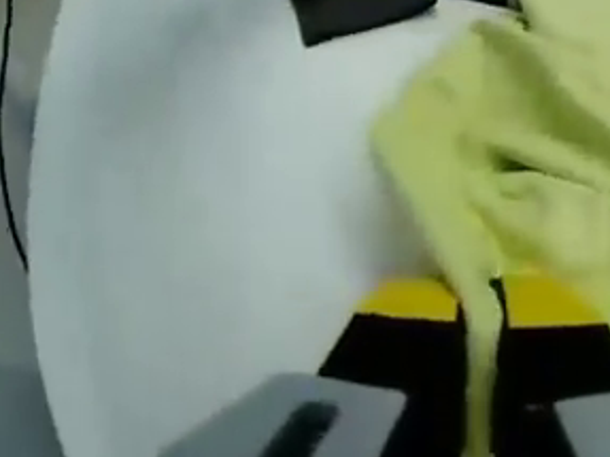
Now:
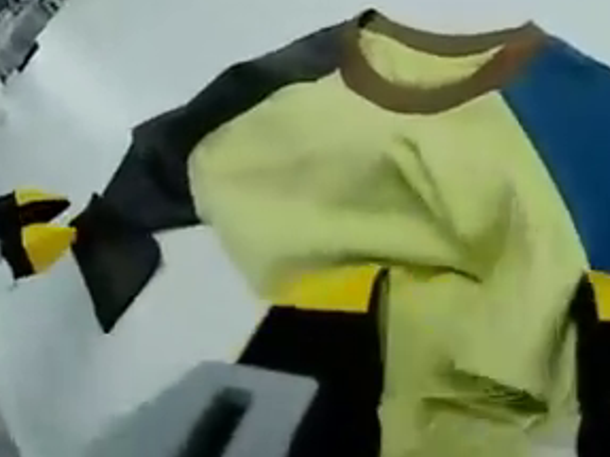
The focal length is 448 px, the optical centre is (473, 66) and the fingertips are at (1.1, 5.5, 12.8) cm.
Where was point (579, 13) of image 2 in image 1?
out of view
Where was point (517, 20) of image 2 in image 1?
out of view
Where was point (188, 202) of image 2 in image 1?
out of view
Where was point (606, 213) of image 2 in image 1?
out of view
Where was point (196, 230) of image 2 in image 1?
[485, 8]
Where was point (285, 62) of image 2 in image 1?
out of view
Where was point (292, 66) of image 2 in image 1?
out of view
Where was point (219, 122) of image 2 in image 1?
out of view
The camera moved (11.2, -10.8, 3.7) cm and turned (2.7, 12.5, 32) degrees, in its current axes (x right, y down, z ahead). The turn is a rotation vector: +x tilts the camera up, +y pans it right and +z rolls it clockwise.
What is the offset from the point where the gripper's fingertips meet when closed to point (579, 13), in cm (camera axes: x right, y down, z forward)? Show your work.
Same point in image 1: out of view, so can't triangulate
Estimated depth ≈ 26.3 cm
Right of the camera = (x − centre x) × depth / focal length = (579 − 473) × 26.3 / 448 = 6.2 cm
Down from the camera = (y − centre y) × depth / focal length = (13 − 66) × 26.3 / 448 = -3.1 cm
From the fingertips = (right, down, depth) − fingertips = (6.2, -3.1, 26.3) − (1.1, 5.5, 12.8) = (5.1, -8.6, 13.5) cm
Between the fingers? no
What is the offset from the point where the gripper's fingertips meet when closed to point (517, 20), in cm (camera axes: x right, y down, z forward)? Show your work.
Same point in image 1: out of view, so can't triangulate
Estimated depth ≈ 27.5 cm
Right of the camera = (x − centre x) × depth / focal length = (517 − 473) × 27.5 / 448 = 2.7 cm
Down from the camera = (y − centre y) × depth / focal length = (20 − 66) × 27.5 / 448 = -2.8 cm
From the fingertips = (right, down, depth) − fingertips = (2.7, -2.8, 27.5) − (1.1, 5.5, 12.8) = (1.6, -8.3, 14.7) cm
Between the fingers? no
